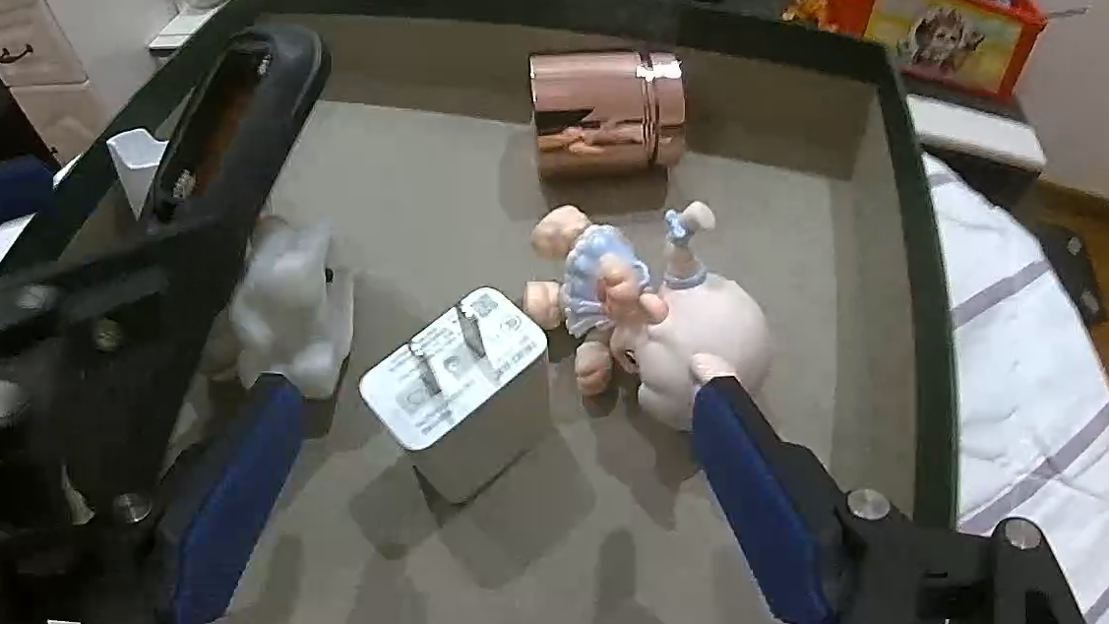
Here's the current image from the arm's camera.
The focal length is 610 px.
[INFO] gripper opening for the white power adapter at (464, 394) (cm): 4
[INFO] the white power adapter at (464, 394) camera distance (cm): 12
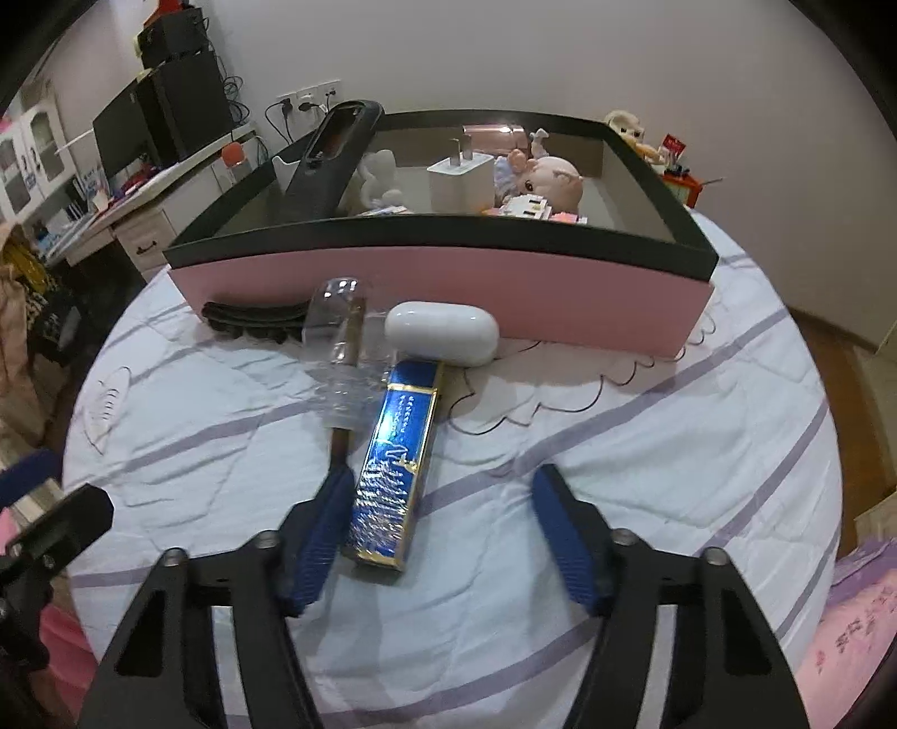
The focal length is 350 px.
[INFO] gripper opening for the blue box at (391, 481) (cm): 2
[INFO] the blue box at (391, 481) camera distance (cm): 11
